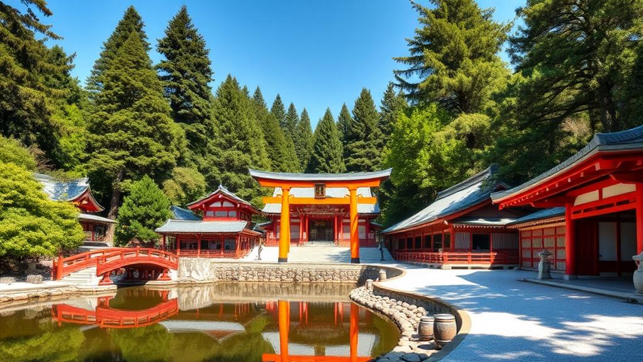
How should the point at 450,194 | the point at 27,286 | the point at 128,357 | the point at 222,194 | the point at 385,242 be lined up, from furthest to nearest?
1. the point at 385,242
2. the point at 222,194
3. the point at 450,194
4. the point at 27,286
5. the point at 128,357

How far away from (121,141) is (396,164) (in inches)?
813

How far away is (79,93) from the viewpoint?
4050cm

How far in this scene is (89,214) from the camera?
28.4 m

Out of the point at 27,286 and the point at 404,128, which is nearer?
the point at 27,286

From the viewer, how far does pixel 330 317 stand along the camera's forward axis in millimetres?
13047

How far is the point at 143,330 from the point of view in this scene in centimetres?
1123

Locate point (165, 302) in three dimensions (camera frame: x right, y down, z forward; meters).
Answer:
(-6.30, 4.89, 16.34)

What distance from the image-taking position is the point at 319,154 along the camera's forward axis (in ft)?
173

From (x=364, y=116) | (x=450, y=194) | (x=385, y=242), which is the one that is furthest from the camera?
(x=364, y=116)

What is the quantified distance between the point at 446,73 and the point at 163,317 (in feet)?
83.1

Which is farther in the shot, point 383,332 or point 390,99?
point 390,99

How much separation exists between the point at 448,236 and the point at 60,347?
1806 cm

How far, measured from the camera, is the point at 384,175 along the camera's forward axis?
24688 millimetres

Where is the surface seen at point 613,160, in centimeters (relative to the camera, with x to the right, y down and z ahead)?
(569, -41, 791)

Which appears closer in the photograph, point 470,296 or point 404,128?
point 470,296

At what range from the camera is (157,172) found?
32156 mm

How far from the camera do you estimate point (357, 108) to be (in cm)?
5381

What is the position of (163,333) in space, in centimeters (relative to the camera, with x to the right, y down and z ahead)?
(-425, 409, 1091)

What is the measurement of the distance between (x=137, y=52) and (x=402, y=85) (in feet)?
71.3

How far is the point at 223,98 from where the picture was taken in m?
42.9

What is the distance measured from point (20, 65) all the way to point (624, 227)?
98.3ft

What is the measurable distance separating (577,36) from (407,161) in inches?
572
